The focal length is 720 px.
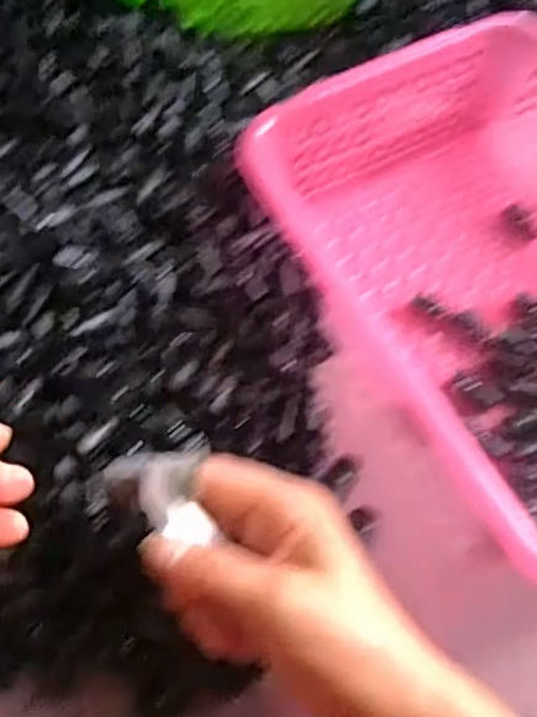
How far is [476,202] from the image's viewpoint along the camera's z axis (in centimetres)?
49.2

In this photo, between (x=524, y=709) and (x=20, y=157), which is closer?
(x=524, y=709)

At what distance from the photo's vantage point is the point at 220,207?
44.4cm

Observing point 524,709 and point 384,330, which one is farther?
point 384,330

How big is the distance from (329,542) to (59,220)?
235 mm

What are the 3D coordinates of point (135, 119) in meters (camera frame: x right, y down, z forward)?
(-0.086, -0.155, 0.456)

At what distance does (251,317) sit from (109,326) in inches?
3.22

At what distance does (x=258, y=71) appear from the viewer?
0.513m

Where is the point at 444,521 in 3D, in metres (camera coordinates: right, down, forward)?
(0.093, 0.086, 0.391)

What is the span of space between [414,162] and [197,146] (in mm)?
154

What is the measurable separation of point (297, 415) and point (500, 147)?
247mm

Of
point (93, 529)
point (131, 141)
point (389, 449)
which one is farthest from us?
point (131, 141)

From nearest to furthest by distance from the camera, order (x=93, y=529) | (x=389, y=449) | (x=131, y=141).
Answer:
(x=93, y=529)
(x=389, y=449)
(x=131, y=141)

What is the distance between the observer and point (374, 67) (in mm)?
443

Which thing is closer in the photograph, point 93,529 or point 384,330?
point 93,529

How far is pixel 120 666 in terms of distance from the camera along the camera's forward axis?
0.353 m

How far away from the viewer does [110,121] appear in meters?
0.457

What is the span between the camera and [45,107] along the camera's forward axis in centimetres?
46.7

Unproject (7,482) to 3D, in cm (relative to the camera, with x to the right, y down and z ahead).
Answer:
(-10.3, 4.9, 28.2)

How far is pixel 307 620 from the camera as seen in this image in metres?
0.283

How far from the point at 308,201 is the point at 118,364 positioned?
0.590 ft

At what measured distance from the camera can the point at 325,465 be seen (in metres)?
0.403

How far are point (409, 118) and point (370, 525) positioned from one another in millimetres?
266
